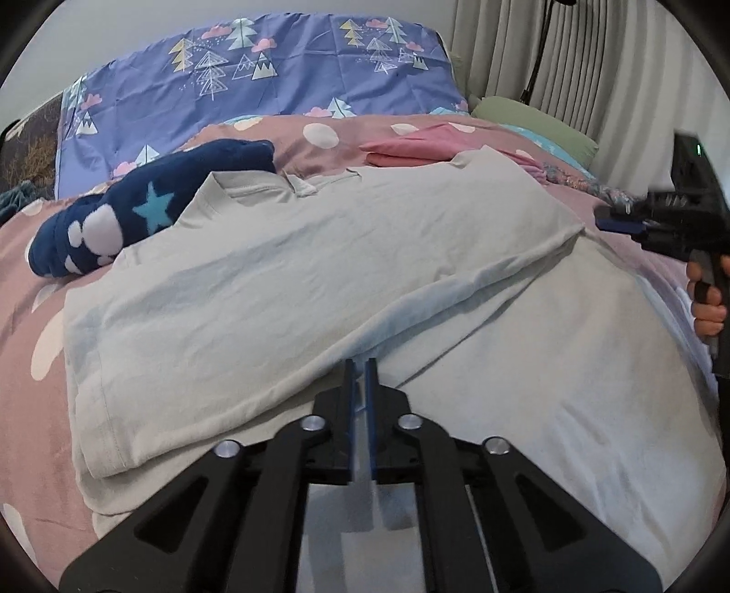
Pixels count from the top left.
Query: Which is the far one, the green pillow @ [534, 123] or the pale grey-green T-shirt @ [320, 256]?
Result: the green pillow
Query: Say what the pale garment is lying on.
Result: A bed
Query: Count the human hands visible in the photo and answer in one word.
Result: One
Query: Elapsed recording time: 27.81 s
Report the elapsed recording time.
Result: 27.81 s
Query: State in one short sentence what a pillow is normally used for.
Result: It supports a person's head while they rest or sleep.
